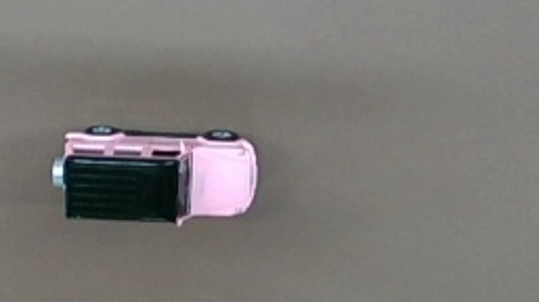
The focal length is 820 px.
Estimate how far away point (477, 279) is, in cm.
56.3
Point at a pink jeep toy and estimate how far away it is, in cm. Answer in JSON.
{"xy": [114, 173], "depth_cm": 50.5}
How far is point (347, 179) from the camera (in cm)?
55.3
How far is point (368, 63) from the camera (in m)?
0.533
